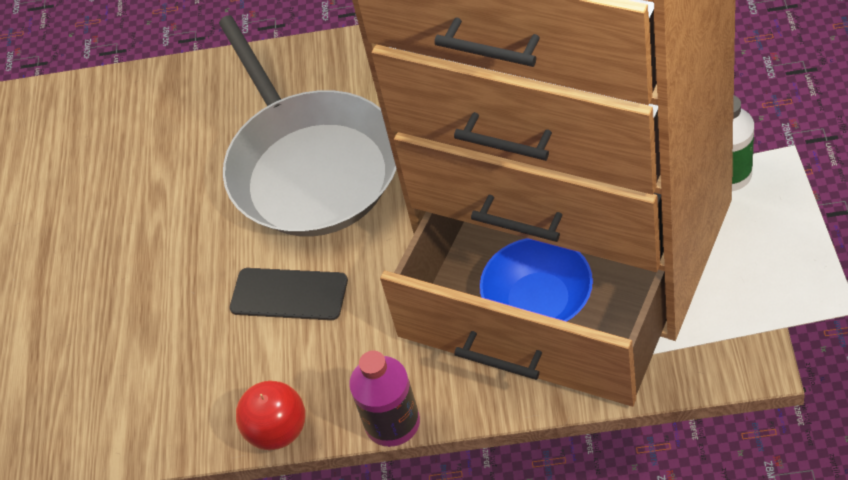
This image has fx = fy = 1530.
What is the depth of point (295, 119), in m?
2.111
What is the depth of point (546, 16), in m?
1.438
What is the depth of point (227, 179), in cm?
203.3
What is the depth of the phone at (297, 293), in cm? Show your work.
Physical size: about 14.5 cm
Edge pixels: (234, 290), (343, 296)
Size in the image = sqrt((343 - 234)^2 + (296 - 290)^2) = 109 px
Distance from the camera = focal length * physical size / size in the image = 1530 * 14.5 / 109 = 203.5 cm
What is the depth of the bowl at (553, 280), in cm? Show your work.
Physical size: about 13.2 cm
Edge pixels: (488, 263), (590, 291)
Size in the image = sqrt((590 - 488)^2 + (291 - 263)^2) = 106 px
Distance from the camera = focal length * physical size / size in the image = 1530 * 13.2 / 106 = 190.5 cm
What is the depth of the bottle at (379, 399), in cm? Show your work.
Physical size: about 6.5 cm
Edge pixels: (357, 407), (411, 389)
Size in the image = sqrt((411 - 357)^2 + (407 - 389)^2) = 57 px
Distance from the camera = focal length * physical size / size in the image = 1530 * 6.5 / 57 = 174.5 cm
